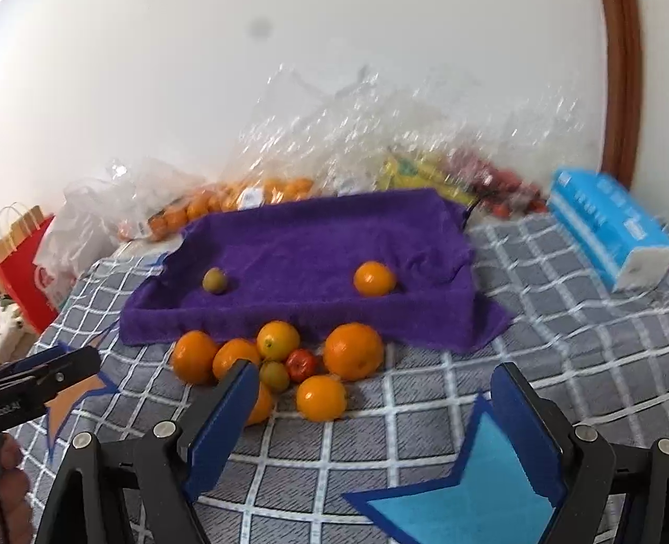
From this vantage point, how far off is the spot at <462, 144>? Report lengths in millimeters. About 362 mm.
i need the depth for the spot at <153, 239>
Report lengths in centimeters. The depth is 50.9 cm.
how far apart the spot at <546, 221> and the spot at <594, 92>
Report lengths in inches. Roughly 13.7 in in a straight line.
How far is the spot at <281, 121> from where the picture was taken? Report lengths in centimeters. About 45.2 cm.
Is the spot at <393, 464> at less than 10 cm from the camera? No.
